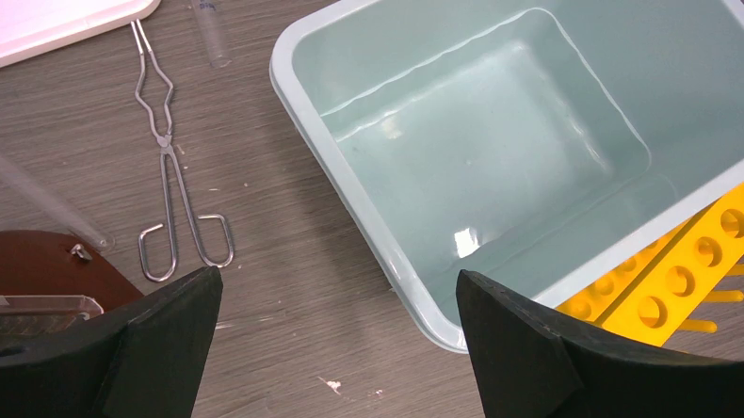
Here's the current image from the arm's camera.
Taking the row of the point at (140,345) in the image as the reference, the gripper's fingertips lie above it.
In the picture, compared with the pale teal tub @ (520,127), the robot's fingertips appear lower.
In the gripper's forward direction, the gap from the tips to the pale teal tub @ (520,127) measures 241mm.
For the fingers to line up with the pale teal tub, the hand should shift 173mm to the right.
